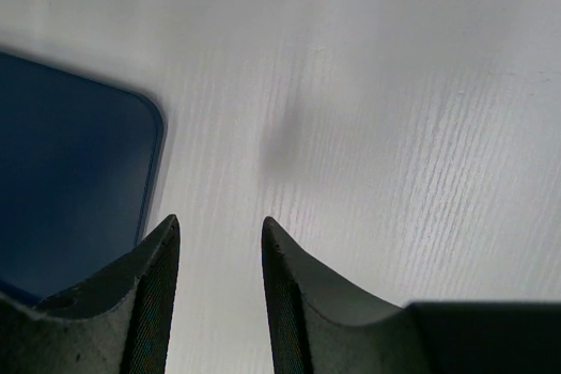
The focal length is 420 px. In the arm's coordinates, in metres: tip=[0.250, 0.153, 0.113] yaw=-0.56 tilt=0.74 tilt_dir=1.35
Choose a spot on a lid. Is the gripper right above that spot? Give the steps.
Lid: at (36, 157)
Spot straight below the gripper: (271, 177)
Error right in the picture: about -0.162 m
Error up in the picture: about 0.005 m
Picture right, in the arm's axes = (cos(yaw), sin(yaw)) = (cos(-0.56), sin(-0.56)) = (0.847, -0.531)
Picture up, in the arm's axes = (-sin(yaw), cos(yaw)) = (0.531, 0.847)
Move = error right * picture right + error up * picture up = -0.162 * (0.847, -0.531) + 0.005 * (0.531, 0.847) = (-0.135, 0.090) m
New position = tip + move = (0.250, 0.153) + (-0.135, 0.090) = (0.115, 0.243) m
Length of the move = sqrt((-0.135)^2 + 0.090^2) = 0.162 m
Lined up (within 0.02 m)? 0.162 >= 0.02, so no
